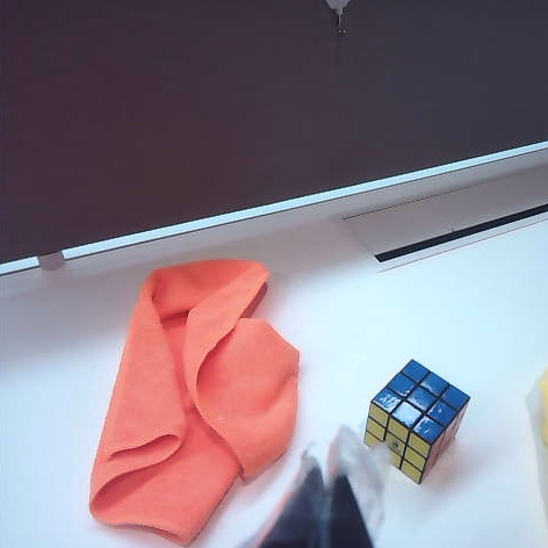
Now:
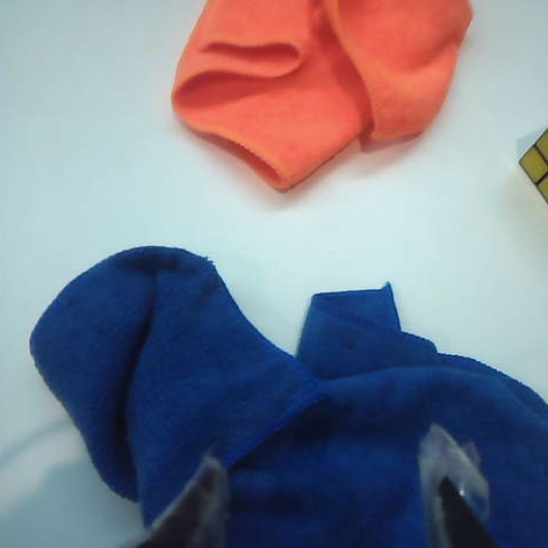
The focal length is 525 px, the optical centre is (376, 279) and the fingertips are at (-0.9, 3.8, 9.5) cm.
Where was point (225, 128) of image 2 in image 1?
[134, 515]
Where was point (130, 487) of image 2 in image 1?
out of view
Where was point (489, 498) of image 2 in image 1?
out of view
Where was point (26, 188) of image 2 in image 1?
out of view
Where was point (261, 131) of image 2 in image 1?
[161, 506]
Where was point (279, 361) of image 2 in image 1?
out of view
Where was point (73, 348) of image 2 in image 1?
out of view
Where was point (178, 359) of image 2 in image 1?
out of view
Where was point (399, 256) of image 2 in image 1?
out of view
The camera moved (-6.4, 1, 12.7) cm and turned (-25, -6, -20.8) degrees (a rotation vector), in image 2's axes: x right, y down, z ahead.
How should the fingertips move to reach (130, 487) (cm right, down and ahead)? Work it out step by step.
In image 1: out of view, so can't triangulate
Estimated depth ≈ 20.0 cm
Right of the camera = (x - centre x) × depth / focal length = (130 - 376) × 20.0 / 525 = -9.4 cm
Down from the camera = (y - centre y) × depth / focal length = (487 - 279) × 20.0 / 525 = 7.9 cm
From the fingertips = (right, down, depth) - fingertips = (-9.4, 7.9, 20.0) - (-0.9, 3.8, 9.5) = (-8.5, 4.1, 10.5) cm
Would the fingertips close on that exact spot? no
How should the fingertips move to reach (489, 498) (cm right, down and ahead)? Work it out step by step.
In image 1: out of view, so can't triangulate
Estimated depth ≈ 22.7 cm
Right of the camera = (x - centre x) × depth / focal length = (489 - 376) × 22.7 / 525 = 4.9 cm
Down from the camera = (y - centre y) × depth / focal length = (498 - 279) × 22.7 / 525 = 9.5 cm
From the fingertips = (right, down, depth) - fingertips = (4.9, 9.5, 22.7) - (-0.9, 3.8, 9.5) = (5.8, 5.7, 13.2) cm
Would the fingertips close on that exact spot? no
